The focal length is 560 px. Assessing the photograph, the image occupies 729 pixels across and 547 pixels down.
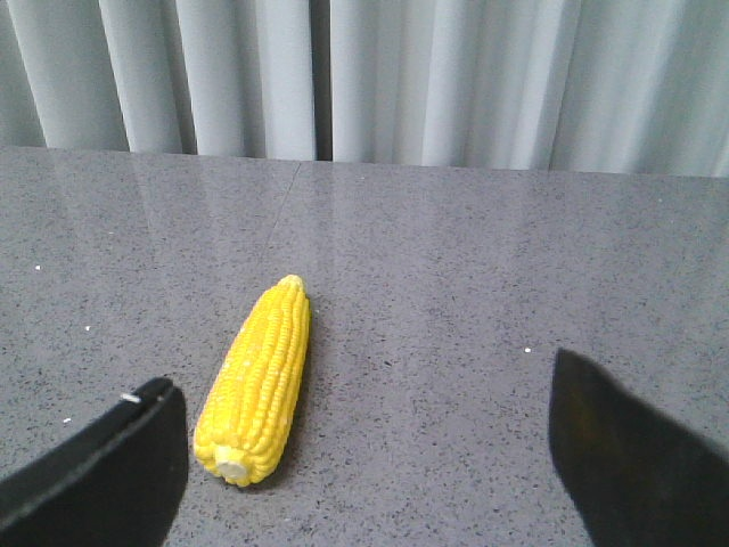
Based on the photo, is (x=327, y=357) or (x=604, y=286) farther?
(x=604, y=286)

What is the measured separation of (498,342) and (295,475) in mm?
185

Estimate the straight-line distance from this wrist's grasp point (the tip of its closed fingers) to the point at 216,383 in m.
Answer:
0.238

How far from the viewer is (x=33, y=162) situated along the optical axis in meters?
0.689

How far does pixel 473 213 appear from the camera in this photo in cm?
59.9

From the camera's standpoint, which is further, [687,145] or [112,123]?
[112,123]

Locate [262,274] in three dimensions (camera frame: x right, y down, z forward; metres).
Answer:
(-0.088, 0.012, 0.499)

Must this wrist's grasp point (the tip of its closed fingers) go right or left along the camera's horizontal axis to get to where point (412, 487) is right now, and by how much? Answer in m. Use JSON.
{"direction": "right", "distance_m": 0.027}

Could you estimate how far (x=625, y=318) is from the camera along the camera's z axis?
454 mm

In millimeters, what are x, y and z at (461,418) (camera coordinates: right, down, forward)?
(66, 103, 365)

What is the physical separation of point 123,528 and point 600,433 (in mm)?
79

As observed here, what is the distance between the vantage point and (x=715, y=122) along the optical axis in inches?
25.82

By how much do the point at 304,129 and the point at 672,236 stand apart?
428mm

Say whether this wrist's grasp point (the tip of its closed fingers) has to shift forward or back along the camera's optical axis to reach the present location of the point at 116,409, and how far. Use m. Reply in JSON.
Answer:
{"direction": "back", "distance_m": 0.019}

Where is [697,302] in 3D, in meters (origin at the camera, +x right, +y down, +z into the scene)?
(0.282, 0.035, 0.473)

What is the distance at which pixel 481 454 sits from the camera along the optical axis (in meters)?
0.342

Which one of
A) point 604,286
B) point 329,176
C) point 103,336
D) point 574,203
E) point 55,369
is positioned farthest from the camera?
point 329,176

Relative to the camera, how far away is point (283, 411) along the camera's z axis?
325 mm

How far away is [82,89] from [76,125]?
4.9 cm

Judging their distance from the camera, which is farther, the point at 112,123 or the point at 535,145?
the point at 112,123

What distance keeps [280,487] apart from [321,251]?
0.251 metres

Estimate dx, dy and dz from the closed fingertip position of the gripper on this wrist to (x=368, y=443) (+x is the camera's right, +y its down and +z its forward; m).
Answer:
(0.002, 0.081, 0.231)

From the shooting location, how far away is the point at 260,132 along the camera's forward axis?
72.2 centimetres

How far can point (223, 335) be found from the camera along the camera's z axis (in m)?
0.429

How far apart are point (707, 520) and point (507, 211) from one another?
0.556 m

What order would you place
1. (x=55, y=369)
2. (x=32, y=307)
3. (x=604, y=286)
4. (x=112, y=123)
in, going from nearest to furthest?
(x=55, y=369) → (x=32, y=307) → (x=604, y=286) → (x=112, y=123)

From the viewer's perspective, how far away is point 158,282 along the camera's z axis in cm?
48.5
